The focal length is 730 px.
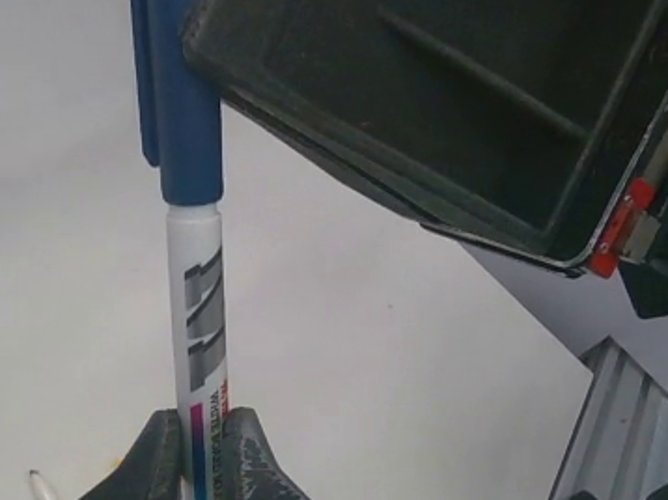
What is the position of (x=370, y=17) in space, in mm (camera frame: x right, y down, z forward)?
(6, -39, 126)

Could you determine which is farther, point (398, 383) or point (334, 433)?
point (398, 383)

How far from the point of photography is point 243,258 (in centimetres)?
48.8

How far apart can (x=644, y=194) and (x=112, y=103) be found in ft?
1.418

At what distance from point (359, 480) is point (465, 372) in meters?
0.156

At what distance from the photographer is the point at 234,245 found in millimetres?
491

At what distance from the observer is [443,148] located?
0.137 metres

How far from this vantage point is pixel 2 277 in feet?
1.212

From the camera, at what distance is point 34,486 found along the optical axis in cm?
30.9

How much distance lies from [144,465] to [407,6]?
8.7 cm

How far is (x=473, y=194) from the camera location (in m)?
0.140

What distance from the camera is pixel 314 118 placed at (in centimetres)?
12.5

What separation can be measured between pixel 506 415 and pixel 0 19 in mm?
463

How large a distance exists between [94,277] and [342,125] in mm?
313

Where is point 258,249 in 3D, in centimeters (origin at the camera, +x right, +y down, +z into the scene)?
(-5.3, 0.0, 50.3)

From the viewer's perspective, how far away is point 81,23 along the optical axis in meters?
0.547

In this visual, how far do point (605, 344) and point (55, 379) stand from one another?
51.8cm

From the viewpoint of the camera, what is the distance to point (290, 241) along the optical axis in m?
0.526

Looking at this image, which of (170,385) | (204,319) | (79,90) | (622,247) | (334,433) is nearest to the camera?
(204,319)

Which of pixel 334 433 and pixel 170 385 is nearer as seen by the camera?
pixel 170 385

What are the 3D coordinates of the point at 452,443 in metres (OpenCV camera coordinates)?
(0.079, 0.131, 0.494)

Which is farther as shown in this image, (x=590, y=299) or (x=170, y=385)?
(x=590, y=299)

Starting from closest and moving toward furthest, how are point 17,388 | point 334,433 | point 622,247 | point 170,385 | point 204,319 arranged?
point 204,319 → point 622,247 → point 17,388 → point 170,385 → point 334,433
